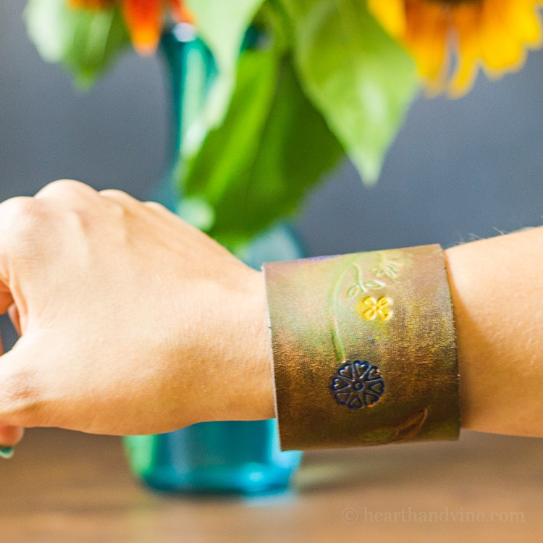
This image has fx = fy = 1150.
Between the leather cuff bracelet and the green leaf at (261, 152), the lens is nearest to the leather cuff bracelet.
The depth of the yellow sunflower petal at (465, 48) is 53.0 centimeters.
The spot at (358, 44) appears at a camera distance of 51.2 centimeters.
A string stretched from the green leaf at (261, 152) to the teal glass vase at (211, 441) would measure 14.1 centimeters.
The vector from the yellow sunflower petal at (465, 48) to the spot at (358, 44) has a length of 5.4 centimeters.
